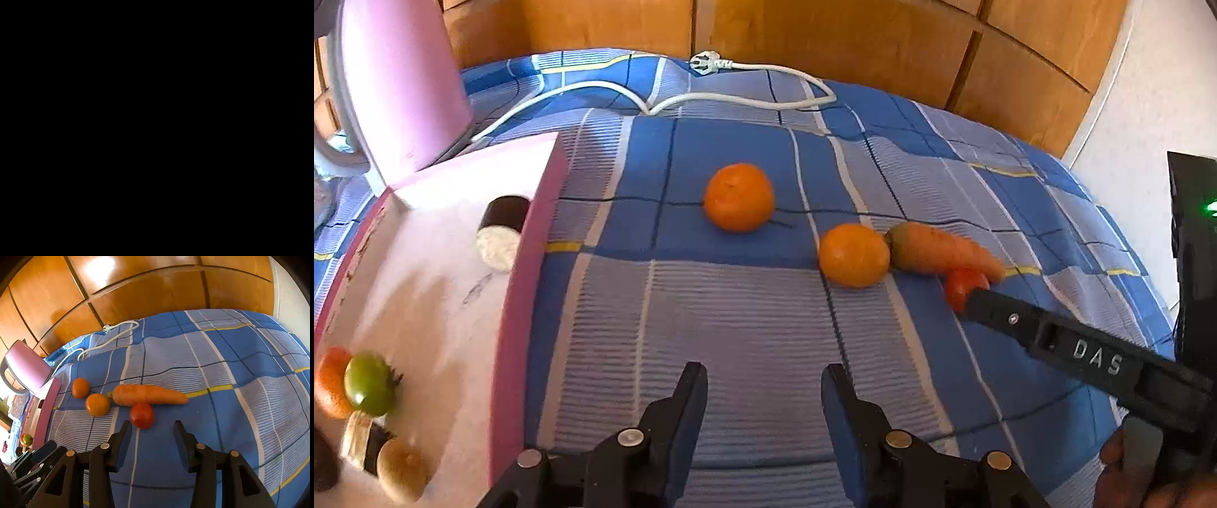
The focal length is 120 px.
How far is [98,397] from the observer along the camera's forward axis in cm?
15.6

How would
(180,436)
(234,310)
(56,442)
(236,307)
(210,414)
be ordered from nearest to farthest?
(180,436)
(210,414)
(56,442)
(234,310)
(236,307)

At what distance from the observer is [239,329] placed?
0.194 metres

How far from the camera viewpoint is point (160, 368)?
0.624 feet

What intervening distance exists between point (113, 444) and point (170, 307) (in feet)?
1.355

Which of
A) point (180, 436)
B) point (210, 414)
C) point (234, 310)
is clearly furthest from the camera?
point (234, 310)

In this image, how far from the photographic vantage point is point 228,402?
12.2cm

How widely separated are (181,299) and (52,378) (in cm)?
46.1

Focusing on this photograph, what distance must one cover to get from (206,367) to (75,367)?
29.5 centimetres

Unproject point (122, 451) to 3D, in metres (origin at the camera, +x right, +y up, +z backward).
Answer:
(-0.023, -0.045, -0.078)

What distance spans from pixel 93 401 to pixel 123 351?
0.140 metres

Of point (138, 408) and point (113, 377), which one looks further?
point (113, 377)

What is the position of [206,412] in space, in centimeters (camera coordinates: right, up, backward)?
(6.2, -2.5, -12.5)

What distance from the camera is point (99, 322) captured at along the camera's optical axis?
14.03 inches

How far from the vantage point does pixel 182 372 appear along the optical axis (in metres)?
0.171

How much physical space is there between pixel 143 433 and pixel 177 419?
4.3 cm

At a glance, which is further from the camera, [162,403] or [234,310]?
[234,310]

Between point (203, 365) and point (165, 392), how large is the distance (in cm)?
8.3

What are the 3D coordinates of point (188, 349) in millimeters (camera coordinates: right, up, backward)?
(64, 74, -198)

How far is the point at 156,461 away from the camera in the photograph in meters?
0.108

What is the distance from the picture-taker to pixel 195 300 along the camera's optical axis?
0.966ft

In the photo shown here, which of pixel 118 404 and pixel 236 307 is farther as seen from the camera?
pixel 236 307

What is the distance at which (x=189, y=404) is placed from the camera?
138 millimetres
